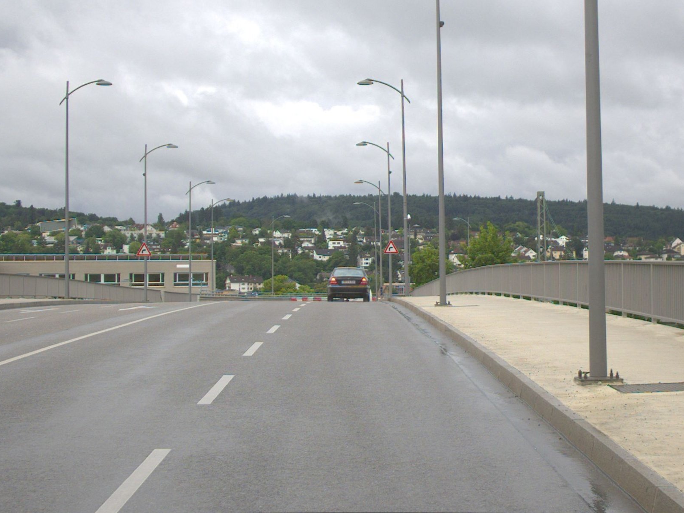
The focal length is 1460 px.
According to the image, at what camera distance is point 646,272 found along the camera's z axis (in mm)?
24033

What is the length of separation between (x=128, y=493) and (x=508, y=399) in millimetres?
6090

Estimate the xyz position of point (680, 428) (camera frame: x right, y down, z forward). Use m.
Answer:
(2.14, 1.08, 9.21)

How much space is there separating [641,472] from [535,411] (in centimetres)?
337

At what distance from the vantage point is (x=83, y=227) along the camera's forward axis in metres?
58.2

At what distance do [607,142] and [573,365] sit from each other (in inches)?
97.2

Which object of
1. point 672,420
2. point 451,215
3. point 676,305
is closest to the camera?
point 672,420

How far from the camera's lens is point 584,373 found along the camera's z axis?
13756mm

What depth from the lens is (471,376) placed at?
15.8 metres

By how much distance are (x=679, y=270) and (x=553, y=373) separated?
8.26 m

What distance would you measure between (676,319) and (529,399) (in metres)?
9.47

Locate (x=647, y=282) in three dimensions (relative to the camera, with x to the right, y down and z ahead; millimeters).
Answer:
(5033, 434, 24046)

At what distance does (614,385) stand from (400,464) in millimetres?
4352

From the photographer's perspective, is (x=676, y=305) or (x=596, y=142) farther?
(x=676, y=305)

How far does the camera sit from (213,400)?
41.3ft

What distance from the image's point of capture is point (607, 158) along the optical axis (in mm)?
13683

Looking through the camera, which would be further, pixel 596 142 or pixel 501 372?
pixel 501 372

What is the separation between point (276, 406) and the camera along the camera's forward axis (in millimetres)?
12093

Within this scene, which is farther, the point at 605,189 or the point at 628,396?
the point at 605,189

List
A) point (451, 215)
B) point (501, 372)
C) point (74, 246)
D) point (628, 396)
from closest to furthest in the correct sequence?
1. point (628, 396)
2. point (501, 372)
3. point (451, 215)
4. point (74, 246)

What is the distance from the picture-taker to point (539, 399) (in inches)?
502

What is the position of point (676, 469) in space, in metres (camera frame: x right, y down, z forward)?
(1.73, 1.10, 7.58)

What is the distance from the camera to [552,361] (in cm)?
1556
